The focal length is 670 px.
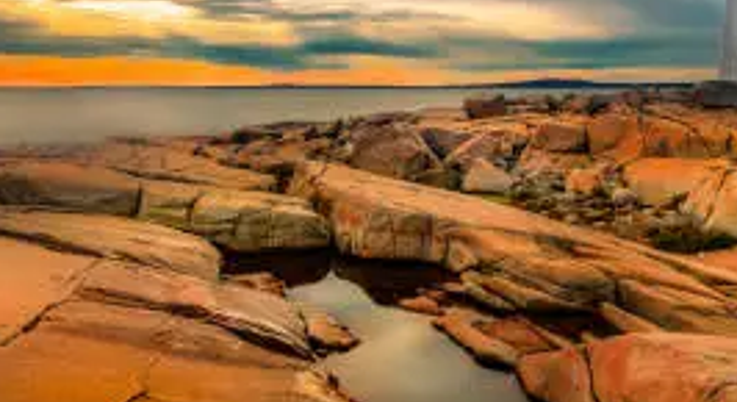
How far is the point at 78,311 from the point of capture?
9.79m

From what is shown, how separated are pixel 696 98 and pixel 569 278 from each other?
31416mm

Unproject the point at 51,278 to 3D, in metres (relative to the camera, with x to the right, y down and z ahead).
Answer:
(-4.79, 1.15, 10.82)

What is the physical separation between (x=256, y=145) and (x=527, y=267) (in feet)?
80.1

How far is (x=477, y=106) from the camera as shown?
40.8 meters

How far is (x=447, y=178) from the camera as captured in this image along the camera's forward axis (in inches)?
1160

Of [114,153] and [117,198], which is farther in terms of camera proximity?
[114,153]

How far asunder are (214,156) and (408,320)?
757 inches

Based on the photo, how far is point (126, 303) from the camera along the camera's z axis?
10535mm

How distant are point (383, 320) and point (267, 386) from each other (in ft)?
21.4

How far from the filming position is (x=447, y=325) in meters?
14.5

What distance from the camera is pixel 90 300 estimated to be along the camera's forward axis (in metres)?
10.3

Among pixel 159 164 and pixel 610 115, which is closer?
pixel 159 164

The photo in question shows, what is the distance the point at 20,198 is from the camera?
20.3m

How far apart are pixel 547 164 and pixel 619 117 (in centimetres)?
504

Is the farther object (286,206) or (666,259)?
(286,206)

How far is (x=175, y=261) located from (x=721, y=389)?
33.0ft

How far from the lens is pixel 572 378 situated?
10456mm

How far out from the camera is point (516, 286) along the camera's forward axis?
15431 mm

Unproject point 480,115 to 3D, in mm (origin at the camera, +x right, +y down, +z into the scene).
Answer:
(6860, -5210, 39847)

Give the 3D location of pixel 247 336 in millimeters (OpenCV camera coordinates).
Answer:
(-1811, 2071, 10743)

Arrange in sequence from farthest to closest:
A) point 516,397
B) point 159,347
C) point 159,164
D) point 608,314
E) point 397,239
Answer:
point 159,164 > point 397,239 > point 608,314 > point 516,397 > point 159,347

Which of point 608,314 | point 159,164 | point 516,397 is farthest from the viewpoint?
point 159,164
